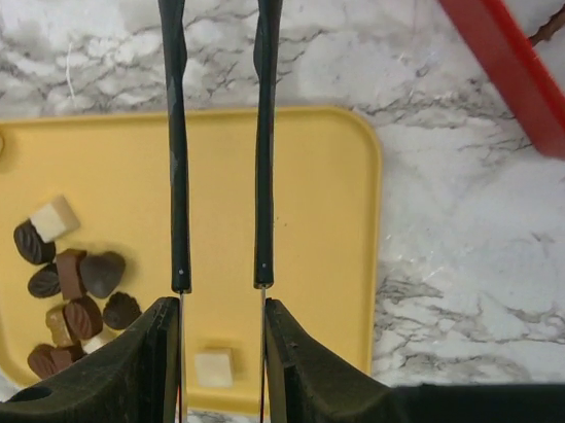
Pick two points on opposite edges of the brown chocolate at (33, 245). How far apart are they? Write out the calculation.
Real size ≈ 3.4 cm
Edge pixels: (15, 229), (49, 260)
Size in the image = √((49 - 15)² + (260 - 229)²) = 46 px
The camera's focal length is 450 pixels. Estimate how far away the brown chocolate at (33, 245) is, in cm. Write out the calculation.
Depth = focal length × real size / size in the image = 450 × 3.4 / 46 = 33.3 cm
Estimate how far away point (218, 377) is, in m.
0.326
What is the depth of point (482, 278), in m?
0.284
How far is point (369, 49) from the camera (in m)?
0.261
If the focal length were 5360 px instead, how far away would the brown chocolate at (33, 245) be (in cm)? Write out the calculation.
Depth = focal length × real size / size in the image = 5360 × 3.4 / 46 = 396.2 cm
